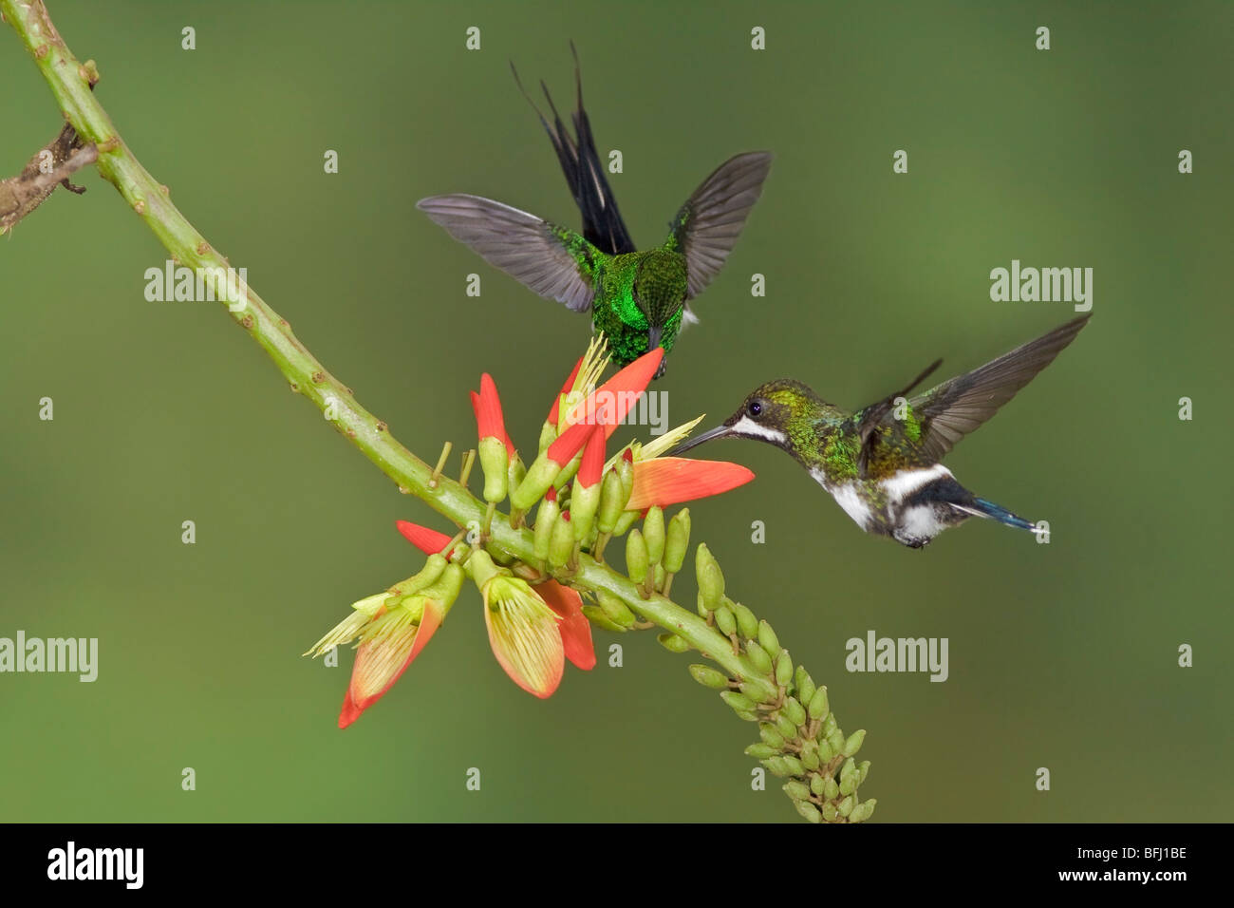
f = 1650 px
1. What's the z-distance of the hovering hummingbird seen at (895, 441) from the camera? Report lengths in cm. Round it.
35 cm
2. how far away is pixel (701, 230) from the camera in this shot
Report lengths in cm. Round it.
36 cm
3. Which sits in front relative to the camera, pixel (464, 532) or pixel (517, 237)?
pixel (464, 532)
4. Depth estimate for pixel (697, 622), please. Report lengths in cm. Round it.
26 cm
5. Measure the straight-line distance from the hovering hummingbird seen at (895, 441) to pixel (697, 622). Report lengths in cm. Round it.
10 cm
